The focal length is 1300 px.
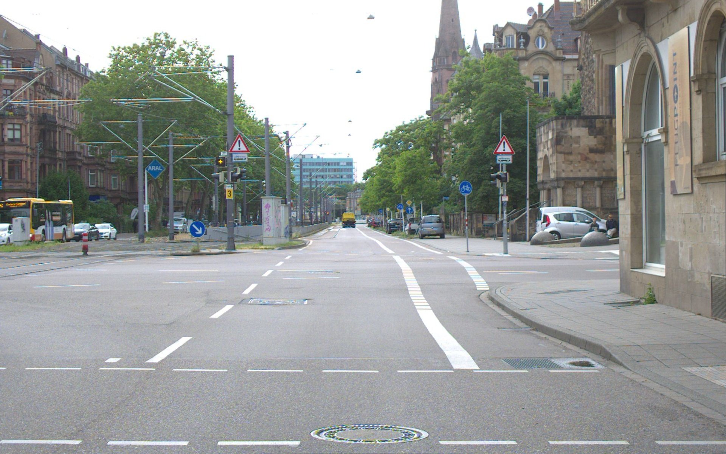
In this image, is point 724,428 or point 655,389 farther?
point 655,389

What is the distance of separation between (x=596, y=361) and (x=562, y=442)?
4.95m

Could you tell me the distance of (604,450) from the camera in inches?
320

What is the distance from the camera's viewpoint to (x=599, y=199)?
237 feet

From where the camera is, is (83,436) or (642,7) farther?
(642,7)

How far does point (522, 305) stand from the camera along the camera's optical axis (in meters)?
21.4

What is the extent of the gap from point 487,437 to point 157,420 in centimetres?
238

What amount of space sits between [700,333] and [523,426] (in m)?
6.52

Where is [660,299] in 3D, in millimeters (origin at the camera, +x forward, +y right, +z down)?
(19407, 4495, 1147)

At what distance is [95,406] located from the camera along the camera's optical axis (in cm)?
981

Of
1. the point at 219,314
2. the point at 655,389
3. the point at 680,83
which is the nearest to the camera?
the point at 655,389

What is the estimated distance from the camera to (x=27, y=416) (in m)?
9.24

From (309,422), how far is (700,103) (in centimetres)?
984

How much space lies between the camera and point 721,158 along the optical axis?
16.6 meters

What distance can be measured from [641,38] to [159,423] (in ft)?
45.3

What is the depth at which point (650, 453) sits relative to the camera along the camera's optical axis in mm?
8036

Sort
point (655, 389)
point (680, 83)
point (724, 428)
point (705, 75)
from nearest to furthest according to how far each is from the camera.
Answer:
point (724, 428) < point (655, 389) < point (705, 75) < point (680, 83)

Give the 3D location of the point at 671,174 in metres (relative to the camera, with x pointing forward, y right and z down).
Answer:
(21.08, 5.06, -0.76)

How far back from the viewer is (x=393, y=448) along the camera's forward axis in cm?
822

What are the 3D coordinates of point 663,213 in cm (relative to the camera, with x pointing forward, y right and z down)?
(2103, 491, -14)

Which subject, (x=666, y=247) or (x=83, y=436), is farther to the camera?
(x=666, y=247)

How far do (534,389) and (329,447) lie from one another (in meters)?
3.32

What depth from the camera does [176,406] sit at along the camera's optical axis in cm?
992
